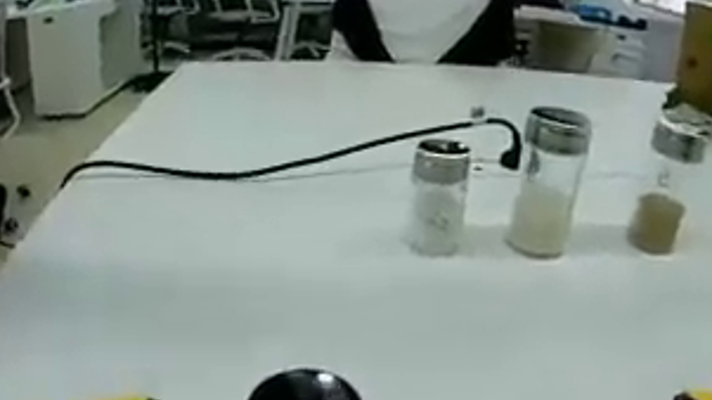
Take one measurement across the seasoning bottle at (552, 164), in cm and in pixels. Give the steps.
Physical size: about 12.9 cm
Opposite edges: (536, 257), (562, 110)
Apparent size = sqrt((562 - 536)^2 + (257 - 110)^2) = 149 px
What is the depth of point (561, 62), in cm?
350.8
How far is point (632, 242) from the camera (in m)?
0.462
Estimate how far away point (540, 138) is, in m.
0.391
